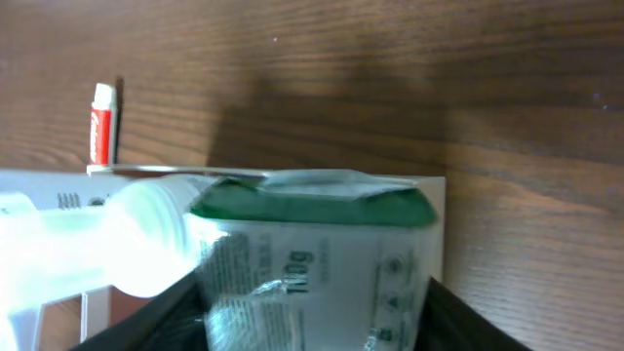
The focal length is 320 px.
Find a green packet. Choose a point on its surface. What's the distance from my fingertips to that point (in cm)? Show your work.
Where the fingertips would meet: at (308, 290), depth ≈ 9.5 cm
Green packet: at (313, 273), depth ≈ 6.8 cm
Forward = object depth - fingertip depth = 6.8 - 9.5 = -2.7 cm
Right of the fingertips ≈ 0.1 cm
Down from the fingertips ≈ -1.3 cm
Total distance = sqrt(forward^2 + right^2 + down^2) = sqrt((-2.7)^2 + 0.1^2 + (-1.3)^2) = 3.0 cm
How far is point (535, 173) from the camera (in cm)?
15.8
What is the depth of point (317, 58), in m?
0.22
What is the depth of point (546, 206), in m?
0.16
